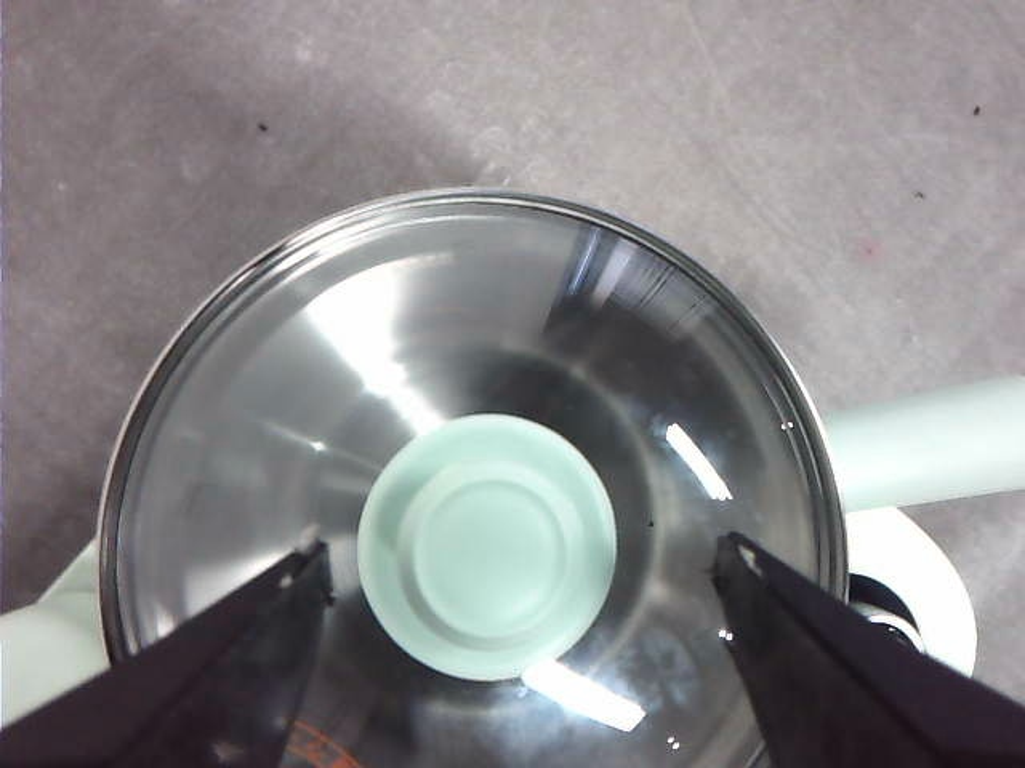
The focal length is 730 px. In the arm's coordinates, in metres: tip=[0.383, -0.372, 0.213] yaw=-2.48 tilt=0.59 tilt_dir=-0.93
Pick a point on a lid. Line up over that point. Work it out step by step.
Lid: pixel (482, 546)
Where the gripper would land: (530, 559)
Offset right in the image ≈ -0.007 m
Offset up in the image ≈ 0.002 m
Image right, in the arm's axes = (cos(yaw), sin(yaw)) = (cos(-2.48), sin(-2.48)) = (-0.789, -0.614)
Image up, in the arm's axes = (-sin(yaw), cos(yaw)) = (0.614, -0.789)
Move = offset right × image right + offset up × image up = -0.007 × (-0.789, -0.614) + 0.002 × (0.614, -0.789) = (0.007, 0.003) m
Target = tip + move = (0.383, -0.372) + (0.007, 0.003) = (0.390, -0.369) m
Length of the move = √(0.007² + 0.003²) = 0.008 m
Lined up before the move (within 0.02 m)? 0.008 < 0.02, so yes
